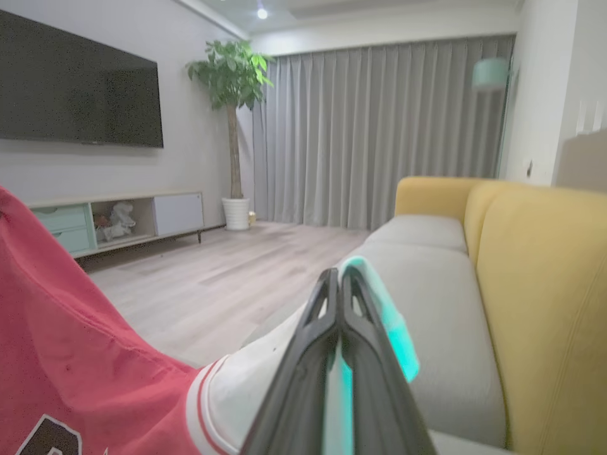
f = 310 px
Going by depth from the camera, is the spot at (131, 106) the nearer one relative to the spot at (568, 389)? Yes or no?
no

The spot at (519, 206) or the spot at (315, 145): which one is farther away from the camera?
the spot at (315, 145)

The spot at (304, 130) is it farther from camera than the spot at (497, 221)? Yes or no?
yes

How far into the scene is the spot at (457, 181), counting from the camera? Round it.
2.6 m

Please determine how far apart the spot at (131, 106) and the spot at (315, 145) are. Round it.
2.0 m

